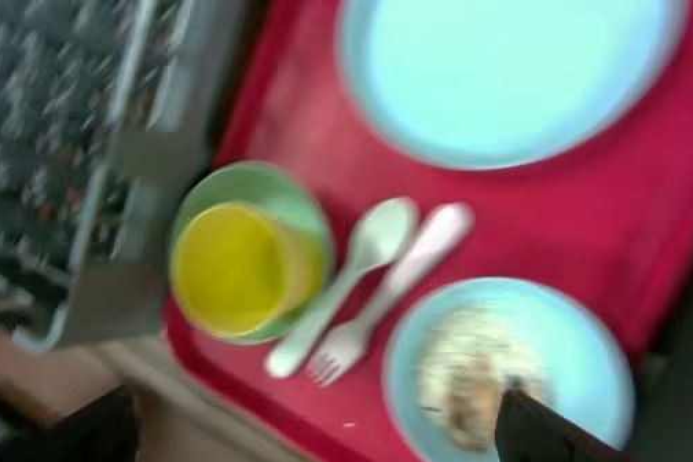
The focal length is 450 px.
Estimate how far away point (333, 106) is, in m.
0.32
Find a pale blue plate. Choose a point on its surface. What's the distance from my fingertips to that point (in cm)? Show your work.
Where the fingertips would meet: at (316, 410), depth ~ 9.5 cm
Pale blue plate: at (508, 69), depth ~ 27.9 cm
Forward = object depth - fingertip depth = 27.9 - 9.5 = 18.4 cm
Right of the fingertips ~ 12.0 cm
Down from the fingertips ~ -14.6 cm
Total distance = sqrt(forward**2 + right**2 + down**2) = sqrt(18.4**2 + 12.0**2 + (-14.6)**2) = 26.4 cm
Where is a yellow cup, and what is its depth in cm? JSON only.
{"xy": [233, 268], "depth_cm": 28.3}
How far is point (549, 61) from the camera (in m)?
0.27
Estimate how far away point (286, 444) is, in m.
0.34
